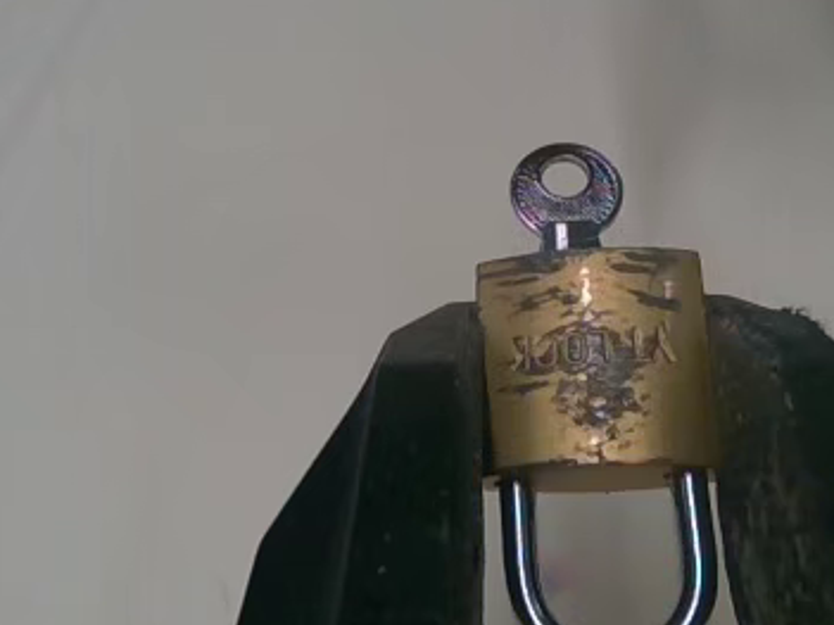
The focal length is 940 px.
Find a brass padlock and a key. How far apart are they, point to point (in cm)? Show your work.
Brass padlock: at (595, 362), depth ~ 8.7 cm
Key: at (564, 198), depth ~ 10.3 cm
Difference in the image plane ~ 1.6 cm
Depth difference = 10.3 - 8.7 = 1.6 cm
Distance = sqrt(difference in the image plane**2 + depth difference**2) = sqrt(1.6**2 + 1.6**2) = 2.3 cm
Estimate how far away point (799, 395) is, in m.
0.072
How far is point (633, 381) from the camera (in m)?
0.086
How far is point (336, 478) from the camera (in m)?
0.070
